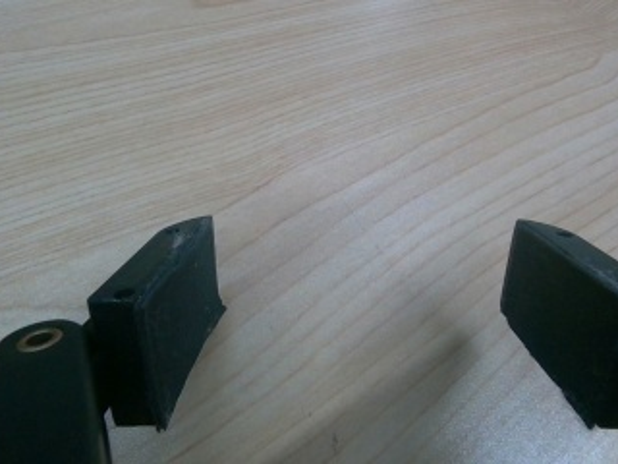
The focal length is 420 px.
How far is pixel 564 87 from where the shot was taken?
0.554 ft

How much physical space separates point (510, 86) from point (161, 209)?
0.141m

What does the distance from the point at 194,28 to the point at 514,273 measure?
14.6 cm

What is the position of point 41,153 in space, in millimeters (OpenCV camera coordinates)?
(-80, -23, 128)

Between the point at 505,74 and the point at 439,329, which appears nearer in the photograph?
the point at 439,329

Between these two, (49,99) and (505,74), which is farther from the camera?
(505,74)

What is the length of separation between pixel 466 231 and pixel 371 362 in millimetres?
52

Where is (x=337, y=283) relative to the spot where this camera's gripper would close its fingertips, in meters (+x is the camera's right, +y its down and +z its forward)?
(-0.006, 0.006, 0.002)

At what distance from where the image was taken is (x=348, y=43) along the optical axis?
0.168 m

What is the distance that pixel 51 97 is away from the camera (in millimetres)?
139

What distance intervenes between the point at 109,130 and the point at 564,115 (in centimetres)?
16.6

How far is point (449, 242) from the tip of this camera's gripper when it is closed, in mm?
32

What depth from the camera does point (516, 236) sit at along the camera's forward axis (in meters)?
0.089

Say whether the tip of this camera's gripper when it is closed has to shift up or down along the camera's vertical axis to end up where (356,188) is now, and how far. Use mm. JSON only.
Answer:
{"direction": "up", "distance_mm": 21}

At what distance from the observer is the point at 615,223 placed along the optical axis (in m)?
0.135

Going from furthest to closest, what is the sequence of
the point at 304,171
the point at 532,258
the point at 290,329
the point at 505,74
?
the point at 505,74 > the point at 304,171 > the point at 290,329 > the point at 532,258

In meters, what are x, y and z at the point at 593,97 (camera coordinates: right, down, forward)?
(0.117, -0.055, 0.167)

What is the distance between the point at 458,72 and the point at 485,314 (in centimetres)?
10.2

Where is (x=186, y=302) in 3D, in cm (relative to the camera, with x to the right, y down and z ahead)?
(-2.2, 1.3, 7.7)

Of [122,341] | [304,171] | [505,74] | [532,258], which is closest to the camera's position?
[122,341]

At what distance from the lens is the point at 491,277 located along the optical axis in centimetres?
12.0

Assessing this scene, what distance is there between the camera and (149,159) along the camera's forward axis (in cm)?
13.0

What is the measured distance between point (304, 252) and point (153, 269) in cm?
5.5

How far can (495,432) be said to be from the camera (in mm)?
99

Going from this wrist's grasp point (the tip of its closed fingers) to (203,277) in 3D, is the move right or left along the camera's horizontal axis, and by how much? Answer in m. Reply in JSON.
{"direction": "left", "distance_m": 0.034}

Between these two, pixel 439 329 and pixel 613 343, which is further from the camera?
pixel 439 329

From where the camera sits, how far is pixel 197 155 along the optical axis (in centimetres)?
13.3
